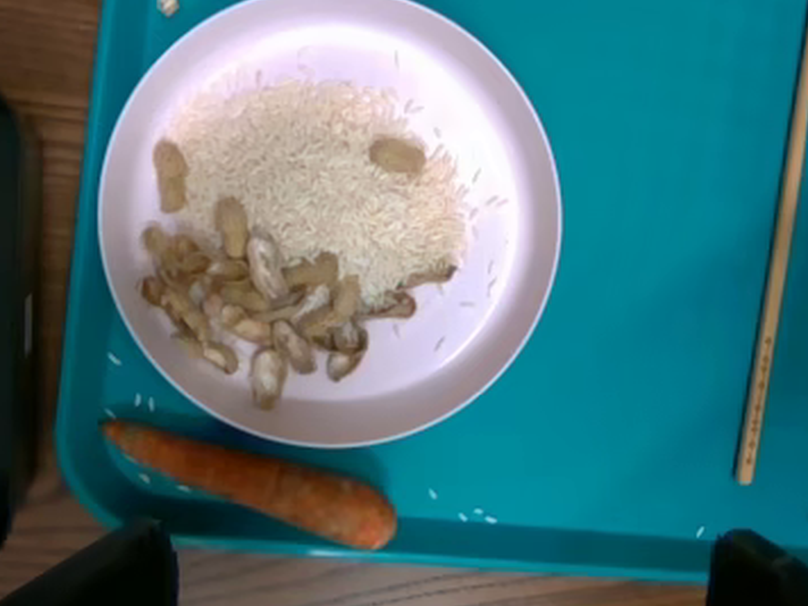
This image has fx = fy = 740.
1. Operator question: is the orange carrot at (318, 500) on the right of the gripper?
no
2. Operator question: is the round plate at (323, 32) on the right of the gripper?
no
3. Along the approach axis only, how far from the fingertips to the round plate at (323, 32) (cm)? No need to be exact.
Estimated 25 centimeters.
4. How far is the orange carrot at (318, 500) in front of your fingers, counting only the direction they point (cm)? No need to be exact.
Approx. 16 centimeters.
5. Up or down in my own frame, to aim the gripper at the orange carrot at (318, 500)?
Move the gripper down.
